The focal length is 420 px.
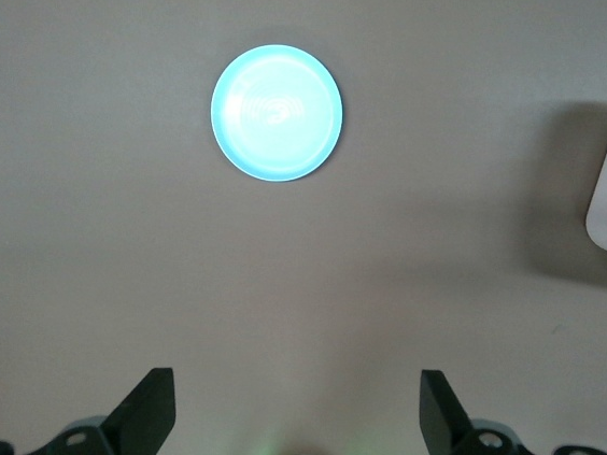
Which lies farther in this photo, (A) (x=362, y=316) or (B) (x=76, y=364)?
(B) (x=76, y=364)

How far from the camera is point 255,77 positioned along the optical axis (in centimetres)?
59.0

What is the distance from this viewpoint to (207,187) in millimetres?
637

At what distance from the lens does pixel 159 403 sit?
0.141m

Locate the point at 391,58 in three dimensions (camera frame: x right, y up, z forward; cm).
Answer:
(12.2, 23.4, 57.6)

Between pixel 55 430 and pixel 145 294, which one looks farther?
pixel 55 430

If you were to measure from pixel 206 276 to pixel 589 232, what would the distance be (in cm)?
57.7

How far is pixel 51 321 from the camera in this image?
706 mm

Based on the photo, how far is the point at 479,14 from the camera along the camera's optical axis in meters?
0.554

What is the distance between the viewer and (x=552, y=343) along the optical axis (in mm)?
634

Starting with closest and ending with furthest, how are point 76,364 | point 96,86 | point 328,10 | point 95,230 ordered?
point 328,10 → point 96,86 → point 95,230 → point 76,364

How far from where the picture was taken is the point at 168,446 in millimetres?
736

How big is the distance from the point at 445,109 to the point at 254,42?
283 mm

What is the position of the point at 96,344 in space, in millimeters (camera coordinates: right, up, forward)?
(-346, -197, 707)

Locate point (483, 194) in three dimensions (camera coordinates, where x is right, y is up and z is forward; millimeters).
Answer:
(265, 49, 600)

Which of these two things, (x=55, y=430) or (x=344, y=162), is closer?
(x=344, y=162)

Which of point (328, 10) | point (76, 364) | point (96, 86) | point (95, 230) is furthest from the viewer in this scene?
point (76, 364)

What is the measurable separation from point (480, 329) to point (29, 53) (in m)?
0.791

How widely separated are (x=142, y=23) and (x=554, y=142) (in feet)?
1.992

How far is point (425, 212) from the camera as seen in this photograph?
24.13 inches

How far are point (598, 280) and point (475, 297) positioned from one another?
18.7 centimetres

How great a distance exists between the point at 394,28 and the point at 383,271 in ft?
1.139

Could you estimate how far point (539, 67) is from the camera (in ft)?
1.834
